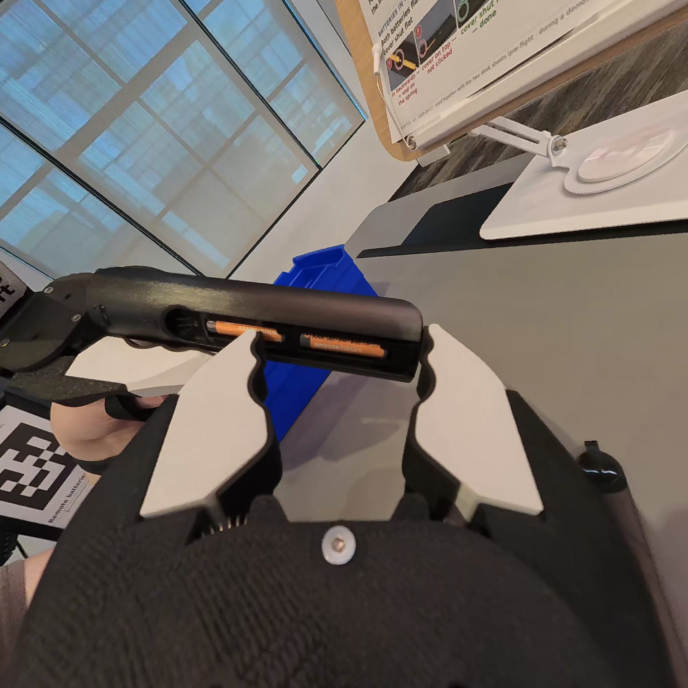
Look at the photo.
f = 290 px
Please determine whether point (476, 58) is closer to the camera than the blue bin at (343, 275). True or false?

true

Tell me the distance between point (476, 58) and the blue bin at (343, 275).

about 0.229 meters

Which sits further from the lens, point (596, 164) or point (240, 39)?

point (240, 39)

Point (509, 181) or point (599, 467): which one is nearer the camera?

point (599, 467)

